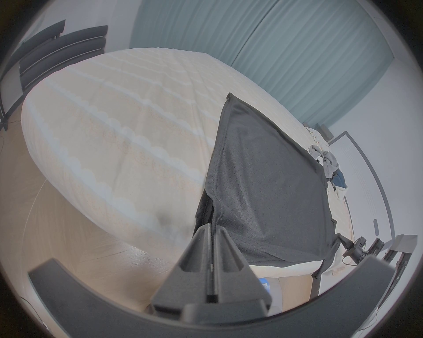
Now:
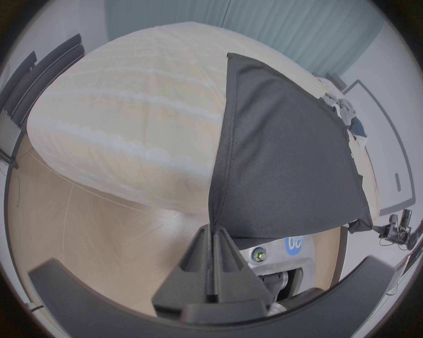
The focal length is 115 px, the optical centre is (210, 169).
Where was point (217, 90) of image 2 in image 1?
[203, 142]
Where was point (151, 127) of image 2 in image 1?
[124, 173]
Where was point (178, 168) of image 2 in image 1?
[141, 224]
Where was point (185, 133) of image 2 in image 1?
[156, 188]
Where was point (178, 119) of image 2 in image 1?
[153, 170]
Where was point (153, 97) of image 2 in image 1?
[136, 136]
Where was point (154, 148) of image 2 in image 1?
[121, 198]
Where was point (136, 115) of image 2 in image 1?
[113, 153]
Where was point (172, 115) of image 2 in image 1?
[149, 164]
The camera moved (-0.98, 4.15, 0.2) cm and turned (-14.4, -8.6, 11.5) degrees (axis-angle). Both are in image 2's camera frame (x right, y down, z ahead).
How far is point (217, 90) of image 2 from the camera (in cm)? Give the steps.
In image 1: (203, 142)
Lens distortion: too large to triangulate
Estimated depth ≈ 16.7 cm
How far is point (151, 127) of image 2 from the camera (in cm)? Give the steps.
In image 1: (124, 173)
Lens distortion: too large to triangulate
Estimated depth ≈ 12.0 cm
